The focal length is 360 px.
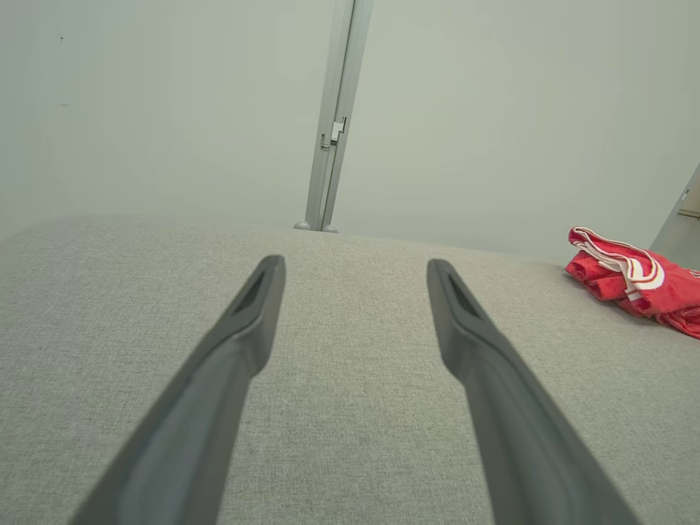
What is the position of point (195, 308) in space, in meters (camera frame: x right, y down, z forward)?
(-0.139, 0.041, 0.316)

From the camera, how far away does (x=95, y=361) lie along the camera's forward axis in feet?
0.82

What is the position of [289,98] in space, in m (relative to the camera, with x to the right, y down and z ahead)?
(-0.119, -0.326, 0.684)

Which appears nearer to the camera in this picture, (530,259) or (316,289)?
(316,289)

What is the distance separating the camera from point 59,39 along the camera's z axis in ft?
1.85

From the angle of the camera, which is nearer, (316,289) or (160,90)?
(316,289)

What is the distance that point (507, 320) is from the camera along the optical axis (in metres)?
0.39

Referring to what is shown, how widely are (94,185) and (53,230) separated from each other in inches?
14.55

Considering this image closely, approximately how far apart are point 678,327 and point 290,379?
0.52 metres

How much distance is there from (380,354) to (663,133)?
98.9cm

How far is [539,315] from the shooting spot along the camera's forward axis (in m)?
0.42

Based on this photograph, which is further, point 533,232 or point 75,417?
point 533,232

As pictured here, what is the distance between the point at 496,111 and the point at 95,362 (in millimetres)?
823

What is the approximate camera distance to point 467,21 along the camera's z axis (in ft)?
2.20

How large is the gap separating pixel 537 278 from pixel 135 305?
19.93 inches

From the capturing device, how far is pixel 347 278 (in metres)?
0.41

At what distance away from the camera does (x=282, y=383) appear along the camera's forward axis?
26.7 cm

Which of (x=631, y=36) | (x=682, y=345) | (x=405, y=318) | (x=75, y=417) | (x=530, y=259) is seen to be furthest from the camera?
(x=631, y=36)

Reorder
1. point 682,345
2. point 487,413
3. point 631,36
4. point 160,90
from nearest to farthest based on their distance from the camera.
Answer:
point 487,413
point 682,345
point 160,90
point 631,36

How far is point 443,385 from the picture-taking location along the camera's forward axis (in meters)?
0.30

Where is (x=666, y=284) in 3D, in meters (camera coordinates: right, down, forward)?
(0.415, 0.029, 0.457)

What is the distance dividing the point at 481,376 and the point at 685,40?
1.11 metres

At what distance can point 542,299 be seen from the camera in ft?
1.50
